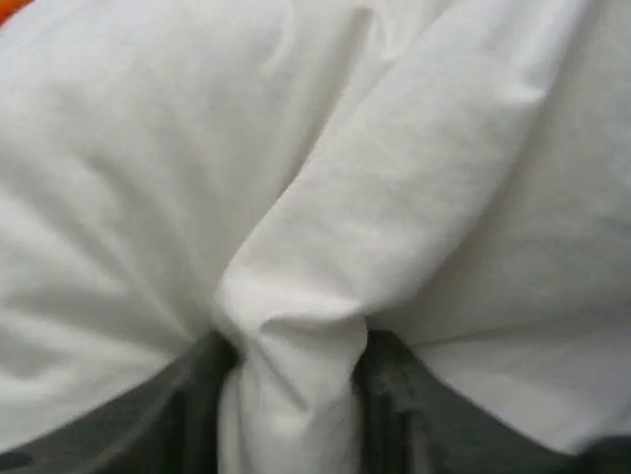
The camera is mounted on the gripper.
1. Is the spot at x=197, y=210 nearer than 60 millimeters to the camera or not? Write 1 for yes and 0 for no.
0
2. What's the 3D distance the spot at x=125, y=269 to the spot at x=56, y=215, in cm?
~1.9 centimeters
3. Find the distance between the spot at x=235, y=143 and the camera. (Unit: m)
Depth: 0.136 meters.
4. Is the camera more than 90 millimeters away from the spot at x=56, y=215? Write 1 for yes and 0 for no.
1
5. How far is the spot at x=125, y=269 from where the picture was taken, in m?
0.142 meters.
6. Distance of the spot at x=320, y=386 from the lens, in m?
I'd say 0.114 meters.
